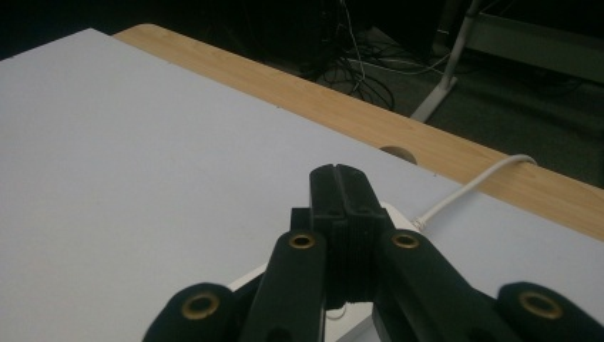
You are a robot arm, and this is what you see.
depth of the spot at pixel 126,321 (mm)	215
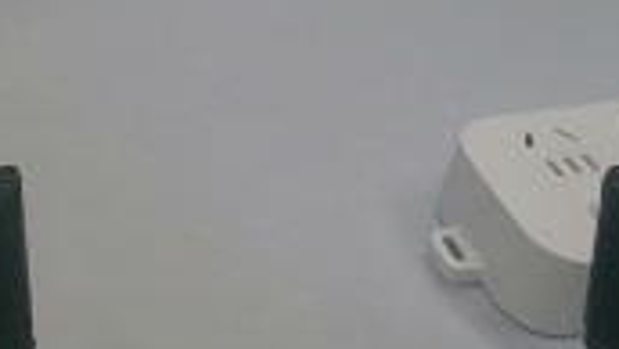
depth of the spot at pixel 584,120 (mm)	267
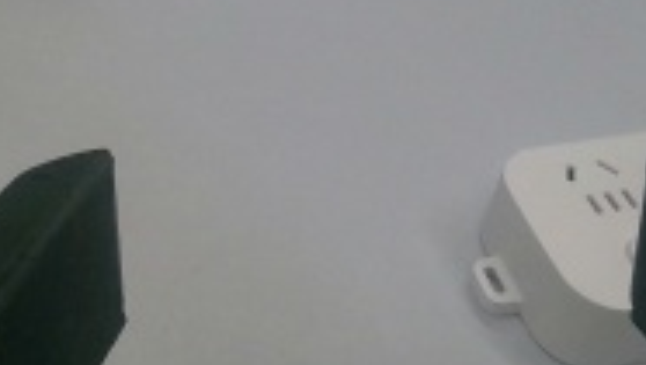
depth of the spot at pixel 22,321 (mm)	68
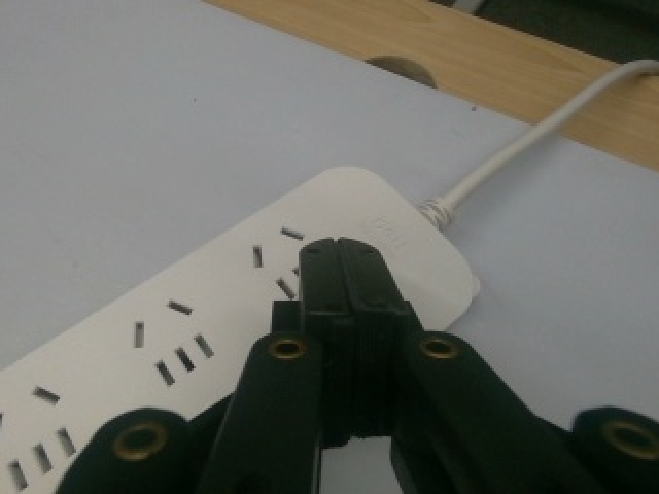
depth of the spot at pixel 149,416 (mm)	59
